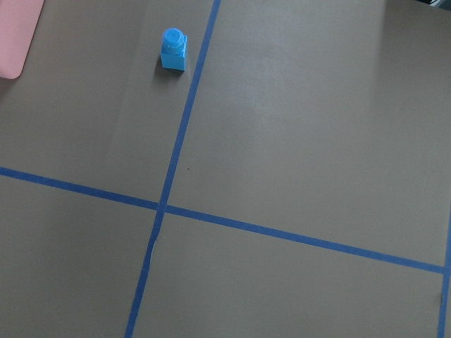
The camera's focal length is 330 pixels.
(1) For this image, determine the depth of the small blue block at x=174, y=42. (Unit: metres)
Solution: approx. 0.401 metres
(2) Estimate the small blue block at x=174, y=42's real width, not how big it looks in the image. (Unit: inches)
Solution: approx. 1.3 inches
